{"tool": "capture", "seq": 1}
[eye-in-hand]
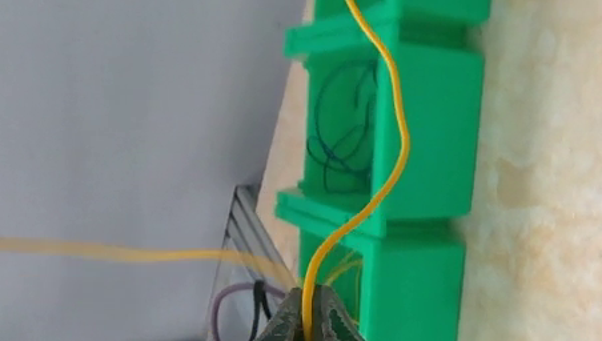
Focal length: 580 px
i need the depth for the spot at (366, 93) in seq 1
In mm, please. 474
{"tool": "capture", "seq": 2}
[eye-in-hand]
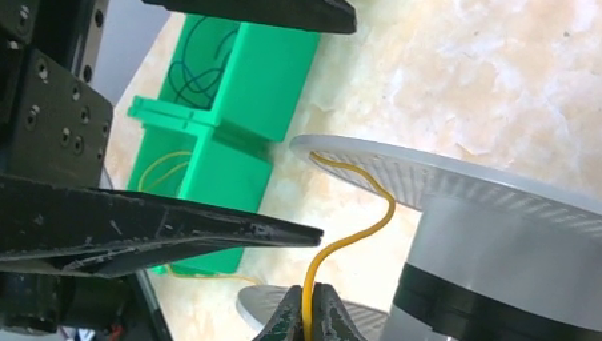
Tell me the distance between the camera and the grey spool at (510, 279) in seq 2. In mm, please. 185
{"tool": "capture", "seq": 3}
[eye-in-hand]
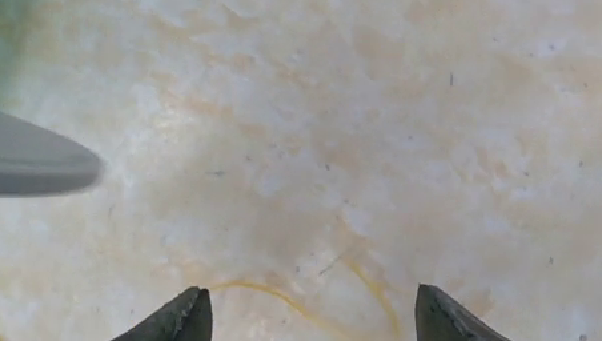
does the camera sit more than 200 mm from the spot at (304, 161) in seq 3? Yes
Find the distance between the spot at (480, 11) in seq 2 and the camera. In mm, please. 402
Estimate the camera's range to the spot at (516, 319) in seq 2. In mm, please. 184
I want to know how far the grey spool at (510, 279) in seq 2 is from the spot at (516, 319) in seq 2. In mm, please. 13
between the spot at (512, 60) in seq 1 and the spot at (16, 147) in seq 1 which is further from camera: spot at (16, 147) in seq 1
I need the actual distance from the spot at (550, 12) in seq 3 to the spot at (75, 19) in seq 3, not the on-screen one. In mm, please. 287
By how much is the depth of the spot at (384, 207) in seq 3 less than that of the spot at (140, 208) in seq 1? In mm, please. 384
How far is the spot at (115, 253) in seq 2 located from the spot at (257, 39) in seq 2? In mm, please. 311
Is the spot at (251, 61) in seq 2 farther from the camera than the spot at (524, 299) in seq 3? Yes
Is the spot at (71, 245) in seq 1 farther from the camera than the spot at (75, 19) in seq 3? Yes
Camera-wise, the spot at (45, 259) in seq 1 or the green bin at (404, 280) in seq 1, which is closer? green bin at (404, 280) in seq 1
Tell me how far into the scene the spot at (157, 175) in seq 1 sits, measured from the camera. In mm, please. 692
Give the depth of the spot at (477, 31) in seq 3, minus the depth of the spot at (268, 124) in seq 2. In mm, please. -164
